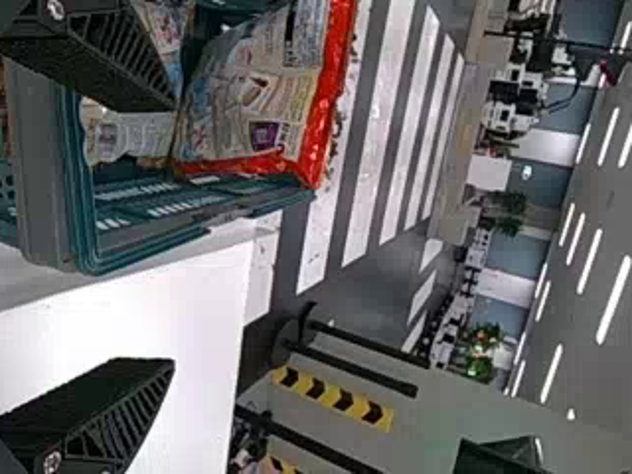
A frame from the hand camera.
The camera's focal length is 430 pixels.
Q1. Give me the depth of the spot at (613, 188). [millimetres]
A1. About 7323 mm

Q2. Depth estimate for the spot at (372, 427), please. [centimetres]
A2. About 259.0 cm

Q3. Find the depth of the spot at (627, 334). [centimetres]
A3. About 467.8 cm

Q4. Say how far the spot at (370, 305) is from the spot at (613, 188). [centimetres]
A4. About 567.6 cm

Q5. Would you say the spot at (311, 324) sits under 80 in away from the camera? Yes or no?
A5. No

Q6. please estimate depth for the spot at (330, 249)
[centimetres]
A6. About 311.0 cm

